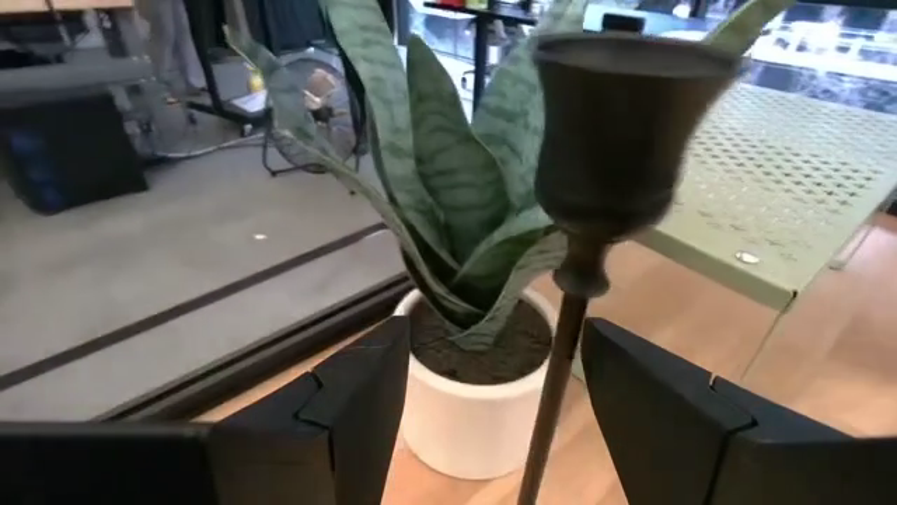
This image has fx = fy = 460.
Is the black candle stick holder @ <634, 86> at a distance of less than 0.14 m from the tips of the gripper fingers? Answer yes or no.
Yes
